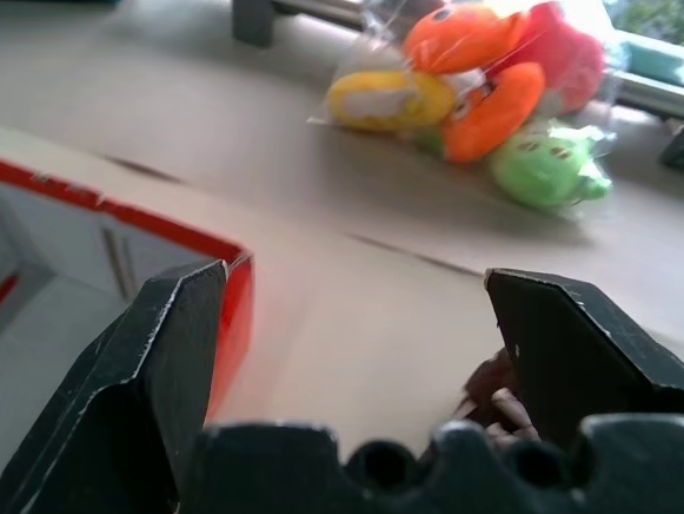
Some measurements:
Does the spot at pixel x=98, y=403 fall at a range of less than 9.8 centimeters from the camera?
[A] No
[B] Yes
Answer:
B
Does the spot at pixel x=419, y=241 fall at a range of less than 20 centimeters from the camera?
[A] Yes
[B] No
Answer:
B
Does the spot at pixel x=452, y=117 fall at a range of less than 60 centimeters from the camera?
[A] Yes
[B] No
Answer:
A
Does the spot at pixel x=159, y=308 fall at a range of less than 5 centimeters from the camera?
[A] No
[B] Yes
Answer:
A
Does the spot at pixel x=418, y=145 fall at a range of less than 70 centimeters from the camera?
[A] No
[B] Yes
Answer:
B
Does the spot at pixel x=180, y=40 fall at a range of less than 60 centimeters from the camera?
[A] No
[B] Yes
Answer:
B
